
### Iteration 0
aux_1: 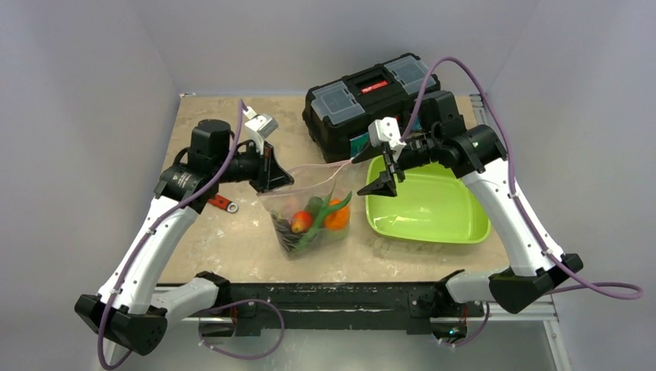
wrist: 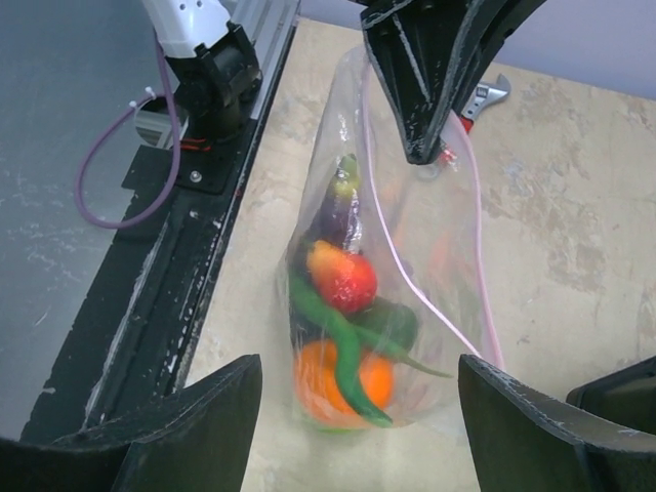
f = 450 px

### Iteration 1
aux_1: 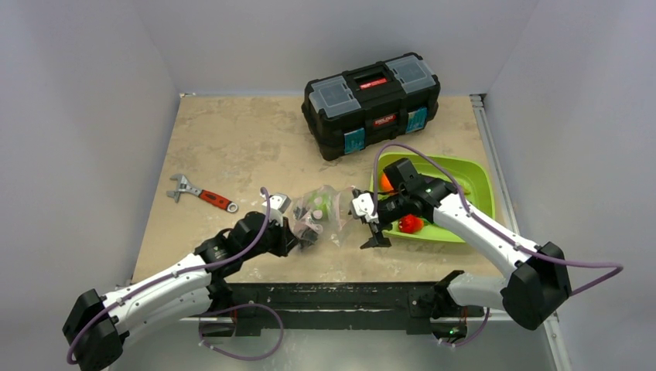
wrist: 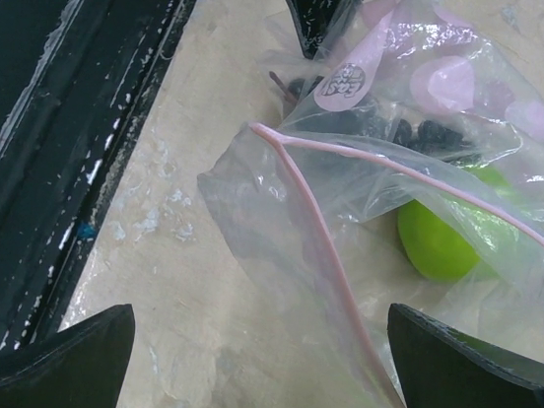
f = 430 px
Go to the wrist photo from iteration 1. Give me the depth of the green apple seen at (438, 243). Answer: 10 inches
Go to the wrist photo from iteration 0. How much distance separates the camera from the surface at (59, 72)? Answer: 25 inches
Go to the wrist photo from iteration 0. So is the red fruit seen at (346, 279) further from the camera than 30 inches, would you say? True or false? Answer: false
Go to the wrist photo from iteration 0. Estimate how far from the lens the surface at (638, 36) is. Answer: 26 inches
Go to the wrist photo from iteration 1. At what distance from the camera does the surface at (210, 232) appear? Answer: 11 inches
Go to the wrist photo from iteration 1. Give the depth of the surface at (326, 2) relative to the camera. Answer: 9 inches
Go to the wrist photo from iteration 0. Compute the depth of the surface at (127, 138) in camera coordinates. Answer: 23 inches
